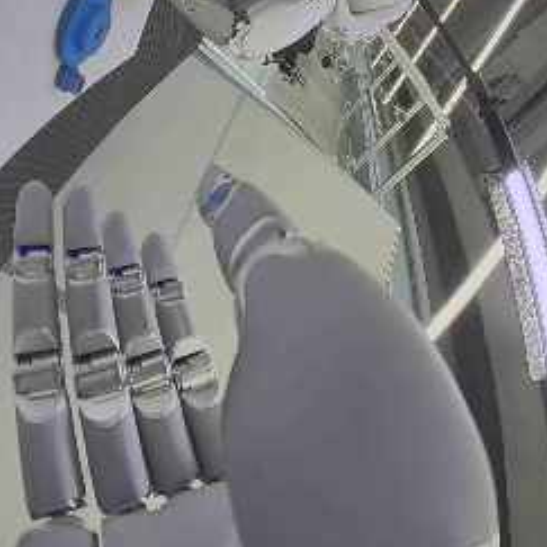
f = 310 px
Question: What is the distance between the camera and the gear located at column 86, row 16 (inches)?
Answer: about 6.7 in

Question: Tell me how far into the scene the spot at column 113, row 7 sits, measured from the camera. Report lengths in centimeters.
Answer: about 21.7 cm

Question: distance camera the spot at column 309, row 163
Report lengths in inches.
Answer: about 46.4 in

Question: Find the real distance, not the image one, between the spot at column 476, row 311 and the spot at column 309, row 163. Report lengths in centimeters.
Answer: about 156.7 cm

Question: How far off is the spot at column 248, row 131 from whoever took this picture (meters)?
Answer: about 1.089 m

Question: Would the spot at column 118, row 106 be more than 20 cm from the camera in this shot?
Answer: yes

